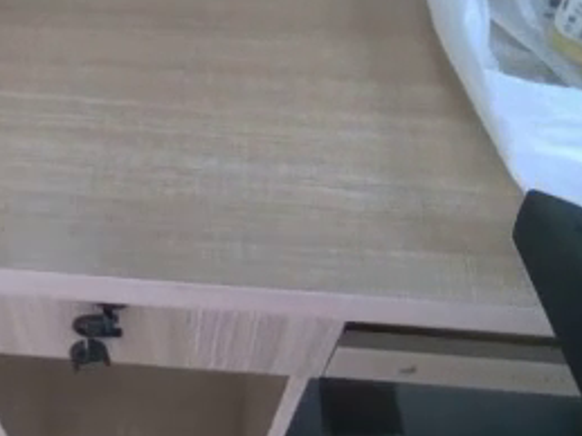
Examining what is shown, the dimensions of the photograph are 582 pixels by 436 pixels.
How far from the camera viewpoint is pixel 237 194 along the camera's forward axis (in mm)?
424

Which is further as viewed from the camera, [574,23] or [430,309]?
[574,23]

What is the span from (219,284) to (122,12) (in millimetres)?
221

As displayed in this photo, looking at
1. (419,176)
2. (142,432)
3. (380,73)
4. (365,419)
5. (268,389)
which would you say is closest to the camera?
(419,176)

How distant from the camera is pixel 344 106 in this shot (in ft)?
1.56

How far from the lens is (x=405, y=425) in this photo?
3.593 ft

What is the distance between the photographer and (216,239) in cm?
40.4

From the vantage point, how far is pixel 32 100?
0.44 meters

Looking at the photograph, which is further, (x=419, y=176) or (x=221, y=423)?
(x=221, y=423)

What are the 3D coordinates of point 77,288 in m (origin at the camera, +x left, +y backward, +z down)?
(0.115, -0.385, 0.038)

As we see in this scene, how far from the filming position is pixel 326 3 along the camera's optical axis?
53.3 cm

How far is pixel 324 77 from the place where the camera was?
19.28 inches

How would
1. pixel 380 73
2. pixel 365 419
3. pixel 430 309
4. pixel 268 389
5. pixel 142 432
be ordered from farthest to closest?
pixel 365 419, pixel 142 432, pixel 268 389, pixel 380 73, pixel 430 309

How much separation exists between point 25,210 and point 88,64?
12.0 cm

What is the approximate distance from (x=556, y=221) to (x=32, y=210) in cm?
32.4

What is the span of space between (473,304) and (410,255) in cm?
4.1

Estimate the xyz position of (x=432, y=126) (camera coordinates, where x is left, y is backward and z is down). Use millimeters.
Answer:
(-84, -478, -55)

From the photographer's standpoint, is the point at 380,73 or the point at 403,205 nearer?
the point at 403,205

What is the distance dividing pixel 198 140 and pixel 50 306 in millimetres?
131

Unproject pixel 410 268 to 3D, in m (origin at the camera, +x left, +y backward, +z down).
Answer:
(-0.062, -0.414, 0.028)

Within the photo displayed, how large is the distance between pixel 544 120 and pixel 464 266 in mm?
86

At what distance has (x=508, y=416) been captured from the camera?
113.3 centimetres

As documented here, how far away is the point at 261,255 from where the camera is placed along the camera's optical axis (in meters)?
0.40
